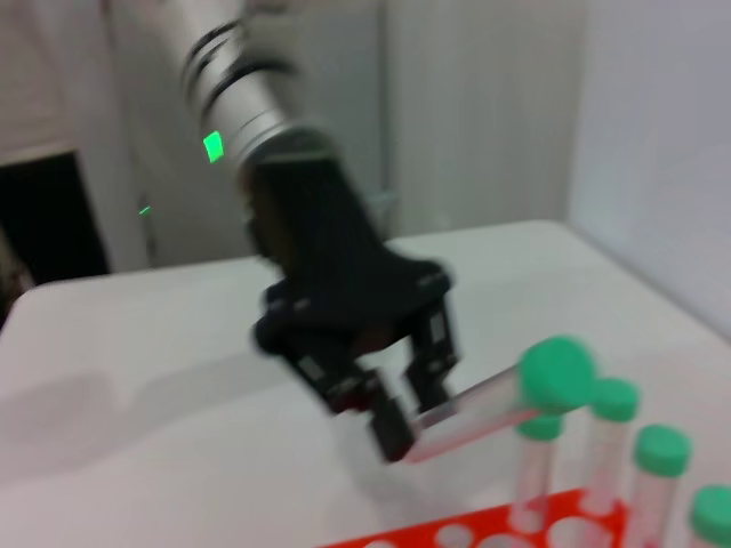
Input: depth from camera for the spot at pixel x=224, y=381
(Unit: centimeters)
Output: 56 cm.
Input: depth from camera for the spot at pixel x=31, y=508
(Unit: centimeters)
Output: 44 cm.
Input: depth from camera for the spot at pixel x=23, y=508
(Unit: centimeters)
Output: 44 cm.
